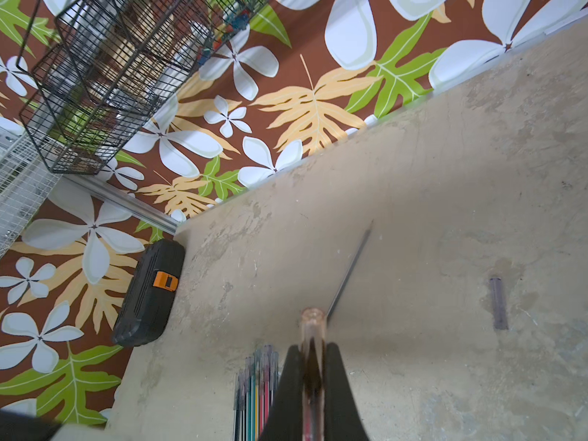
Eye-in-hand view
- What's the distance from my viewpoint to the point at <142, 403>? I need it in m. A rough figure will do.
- 0.55m.
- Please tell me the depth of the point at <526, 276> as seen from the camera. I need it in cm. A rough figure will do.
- 24cm.
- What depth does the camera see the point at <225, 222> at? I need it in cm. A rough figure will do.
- 68cm.
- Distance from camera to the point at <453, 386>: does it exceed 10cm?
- Yep.
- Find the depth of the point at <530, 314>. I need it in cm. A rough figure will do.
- 22cm.
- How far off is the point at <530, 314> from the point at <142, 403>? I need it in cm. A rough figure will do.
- 70cm.
